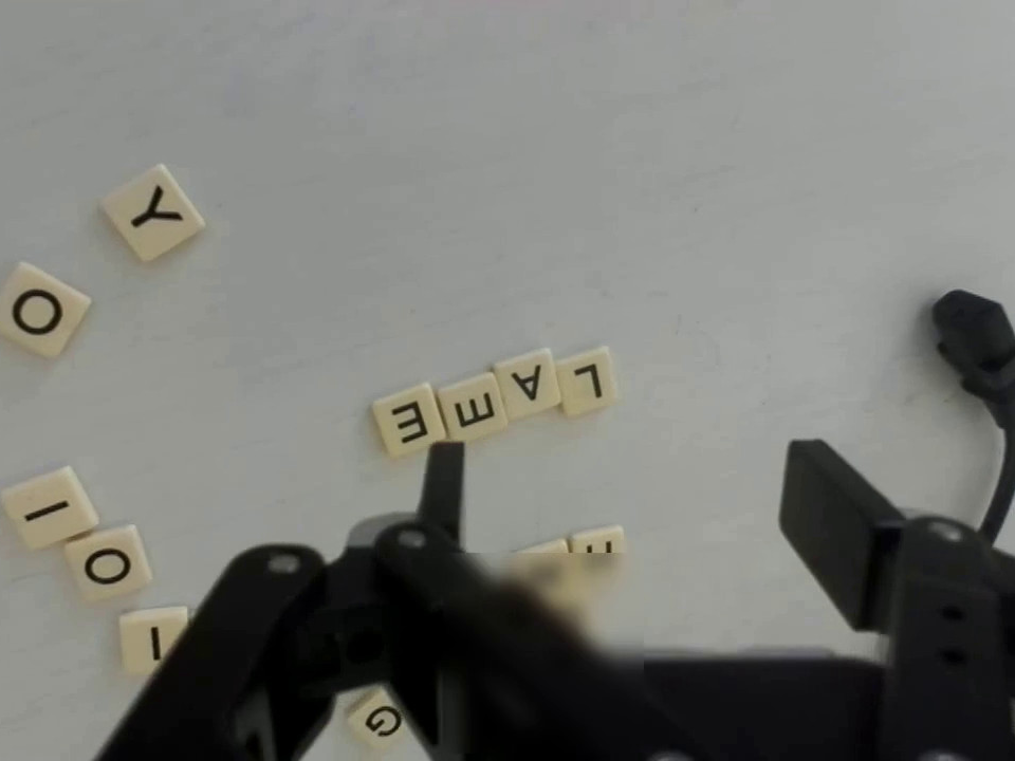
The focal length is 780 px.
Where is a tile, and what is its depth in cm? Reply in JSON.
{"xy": [39, 310], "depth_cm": 19.7}
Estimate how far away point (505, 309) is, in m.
0.236
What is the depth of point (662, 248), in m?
0.246
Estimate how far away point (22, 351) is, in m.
0.201
